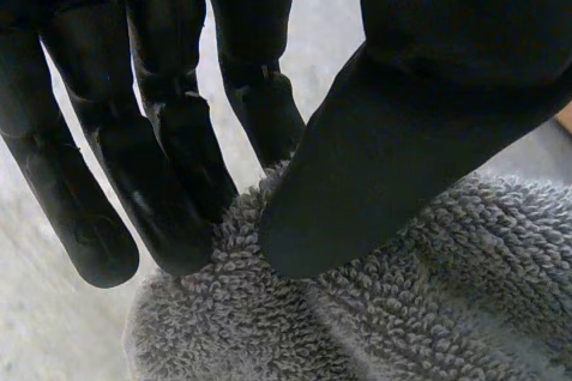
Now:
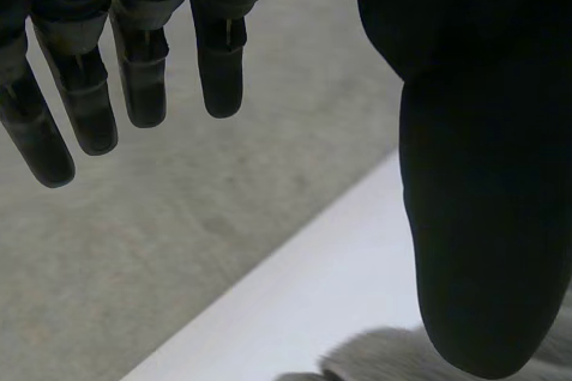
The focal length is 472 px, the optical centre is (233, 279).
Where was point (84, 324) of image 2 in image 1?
out of view
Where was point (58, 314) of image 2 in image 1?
out of view
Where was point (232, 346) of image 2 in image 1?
out of view
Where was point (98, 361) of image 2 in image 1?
out of view
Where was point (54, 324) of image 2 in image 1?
out of view
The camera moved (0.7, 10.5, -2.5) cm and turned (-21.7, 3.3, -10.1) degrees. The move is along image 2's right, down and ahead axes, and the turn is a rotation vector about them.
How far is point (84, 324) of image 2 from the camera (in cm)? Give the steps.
In image 1: out of view, so can't triangulate
Estimated depth ≈ 75.8 cm
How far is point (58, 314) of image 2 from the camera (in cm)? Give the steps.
In image 1: out of view, so can't triangulate
Estimated depth ≈ 74.1 cm
